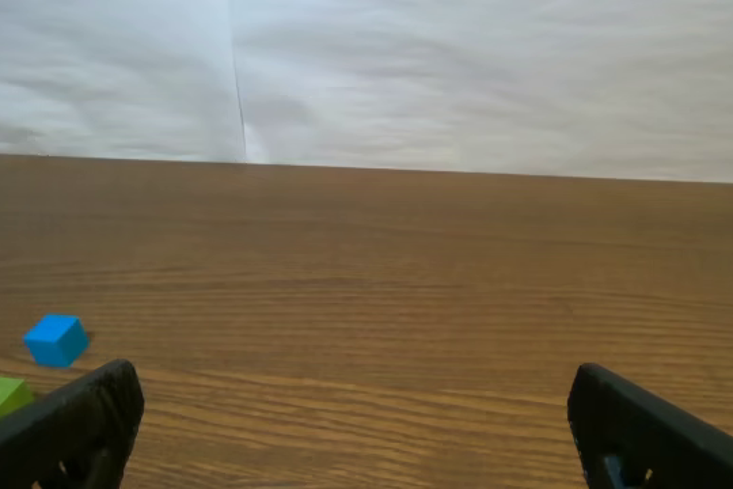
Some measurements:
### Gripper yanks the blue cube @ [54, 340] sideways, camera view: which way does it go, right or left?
right

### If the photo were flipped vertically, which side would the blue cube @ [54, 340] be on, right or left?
left

